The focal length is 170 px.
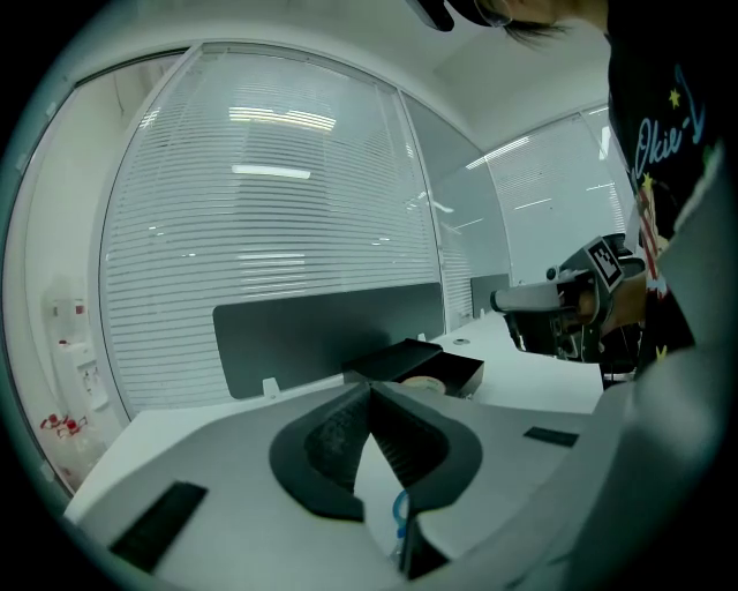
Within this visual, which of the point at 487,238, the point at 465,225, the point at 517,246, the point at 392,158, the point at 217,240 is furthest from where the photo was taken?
the point at 517,246

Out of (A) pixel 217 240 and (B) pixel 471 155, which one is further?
(B) pixel 471 155

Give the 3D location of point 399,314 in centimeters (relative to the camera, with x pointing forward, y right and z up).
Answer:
(59.5, 11.5, -7.6)

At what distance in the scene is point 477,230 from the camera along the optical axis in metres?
1.029

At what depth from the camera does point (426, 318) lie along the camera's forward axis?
26.38 inches

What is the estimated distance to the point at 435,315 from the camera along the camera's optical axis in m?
0.704

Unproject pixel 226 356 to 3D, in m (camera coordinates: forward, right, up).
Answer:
(0.326, -0.323, -0.147)

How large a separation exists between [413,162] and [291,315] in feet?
2.980

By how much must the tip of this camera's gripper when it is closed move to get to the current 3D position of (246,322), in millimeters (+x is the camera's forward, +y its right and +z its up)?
(244, -286, -16)

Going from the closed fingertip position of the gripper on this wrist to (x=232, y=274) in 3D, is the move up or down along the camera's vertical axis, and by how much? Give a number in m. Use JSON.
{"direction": "up", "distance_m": 0.100}

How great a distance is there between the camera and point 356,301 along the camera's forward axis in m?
0.509

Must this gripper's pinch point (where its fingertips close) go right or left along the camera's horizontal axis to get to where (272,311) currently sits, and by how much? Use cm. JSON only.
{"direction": "left", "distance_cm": 23.2}

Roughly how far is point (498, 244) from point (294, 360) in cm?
165.8

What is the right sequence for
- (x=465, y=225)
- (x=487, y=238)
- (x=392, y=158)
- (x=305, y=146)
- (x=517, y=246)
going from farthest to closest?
(x=517, y=246)
(x=487, y=238)
(x=465, y=225)
(x=392, y=158)
(x=305, y=146)

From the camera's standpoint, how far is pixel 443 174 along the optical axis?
87.2 cm

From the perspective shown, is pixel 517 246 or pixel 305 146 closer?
pixel 305 146

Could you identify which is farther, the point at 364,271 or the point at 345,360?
the point at 364,271

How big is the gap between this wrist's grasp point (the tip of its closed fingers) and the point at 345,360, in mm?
408

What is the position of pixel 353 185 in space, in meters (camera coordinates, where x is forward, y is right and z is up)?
(0.571, -0.047, 0.389)

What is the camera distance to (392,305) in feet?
1.897

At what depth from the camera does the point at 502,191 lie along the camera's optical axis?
1361mm

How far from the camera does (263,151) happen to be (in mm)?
407

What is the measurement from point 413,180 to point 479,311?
804 millimetres

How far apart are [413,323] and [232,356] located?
0.571 m

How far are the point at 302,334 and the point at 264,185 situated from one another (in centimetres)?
43.8

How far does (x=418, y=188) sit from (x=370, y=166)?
0.268 meters

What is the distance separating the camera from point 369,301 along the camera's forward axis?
0.531 metres
